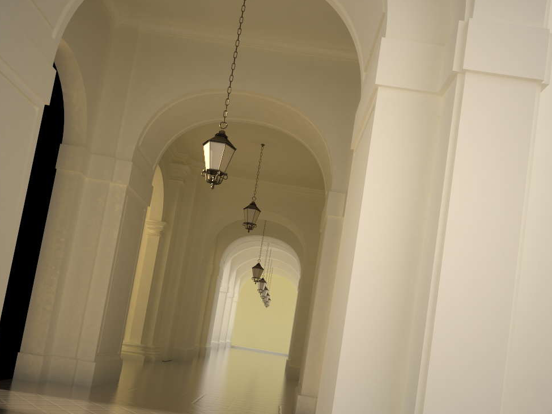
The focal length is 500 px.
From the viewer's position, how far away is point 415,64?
4.49 meters

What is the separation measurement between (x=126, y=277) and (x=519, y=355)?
698cm

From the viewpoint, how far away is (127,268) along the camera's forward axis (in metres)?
9.48

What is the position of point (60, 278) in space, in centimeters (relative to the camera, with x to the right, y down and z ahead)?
(-363, 119, 826)

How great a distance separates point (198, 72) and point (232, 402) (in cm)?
607

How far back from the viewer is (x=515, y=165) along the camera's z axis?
3871 mm

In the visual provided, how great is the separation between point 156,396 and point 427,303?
19.7 feet

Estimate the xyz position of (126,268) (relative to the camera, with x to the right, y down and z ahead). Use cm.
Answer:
(-286, 117, 941)

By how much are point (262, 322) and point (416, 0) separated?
39791mm

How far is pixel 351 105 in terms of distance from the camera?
9345mm

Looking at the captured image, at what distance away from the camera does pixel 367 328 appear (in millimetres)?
3948

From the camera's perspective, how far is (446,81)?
4244mm

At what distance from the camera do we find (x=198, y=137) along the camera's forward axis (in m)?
14.7

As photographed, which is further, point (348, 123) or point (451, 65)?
point (348, 123)

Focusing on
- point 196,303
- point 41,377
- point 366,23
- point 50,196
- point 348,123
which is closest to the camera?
point 366,23

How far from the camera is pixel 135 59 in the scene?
9.60 meters

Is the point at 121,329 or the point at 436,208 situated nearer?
the point at 436,208

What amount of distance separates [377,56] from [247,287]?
131 ft

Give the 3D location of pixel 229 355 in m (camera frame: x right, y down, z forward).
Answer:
(-2.45, 7.70, 25.11)

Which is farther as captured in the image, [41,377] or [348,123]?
[348,123]

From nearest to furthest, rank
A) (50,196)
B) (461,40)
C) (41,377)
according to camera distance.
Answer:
(461,40) → (41,377) → (50,196)

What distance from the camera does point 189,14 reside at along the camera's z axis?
30.4 feet

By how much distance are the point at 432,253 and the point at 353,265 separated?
63 cm
